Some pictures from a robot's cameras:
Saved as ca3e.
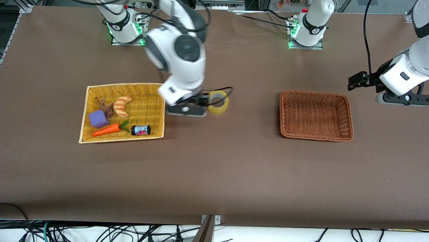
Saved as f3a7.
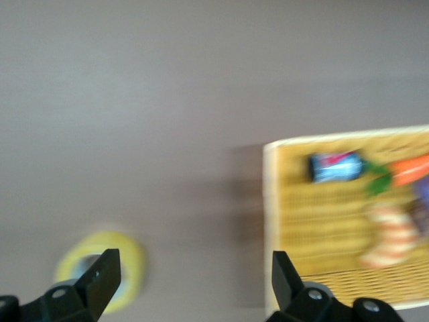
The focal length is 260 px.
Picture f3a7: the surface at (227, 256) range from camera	44.4 centimeters
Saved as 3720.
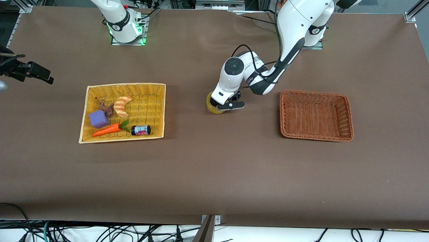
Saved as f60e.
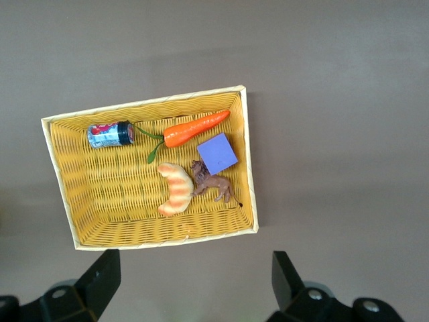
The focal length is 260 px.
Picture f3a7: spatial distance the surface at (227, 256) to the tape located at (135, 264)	15.1 centimeters
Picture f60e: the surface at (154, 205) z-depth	58.0 centimeters
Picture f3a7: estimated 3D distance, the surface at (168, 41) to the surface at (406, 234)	50.6 centimeters
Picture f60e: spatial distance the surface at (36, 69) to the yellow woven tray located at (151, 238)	42.4 centimeters
